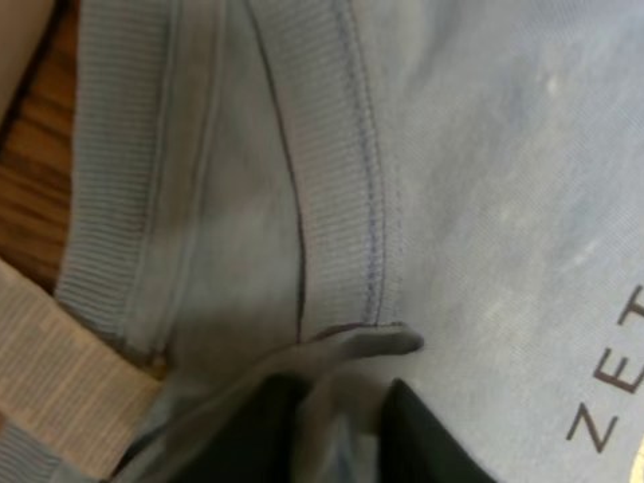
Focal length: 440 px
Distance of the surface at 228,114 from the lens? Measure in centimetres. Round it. roughly 9 centimetres
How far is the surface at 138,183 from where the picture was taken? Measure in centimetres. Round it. roughly 9 centimetres
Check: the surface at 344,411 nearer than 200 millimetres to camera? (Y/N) Y
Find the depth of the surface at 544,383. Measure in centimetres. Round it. roughly 11 centimetres
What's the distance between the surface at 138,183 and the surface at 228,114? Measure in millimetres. roughly 22 millimetres
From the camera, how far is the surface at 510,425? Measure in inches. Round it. roughly 4 inches
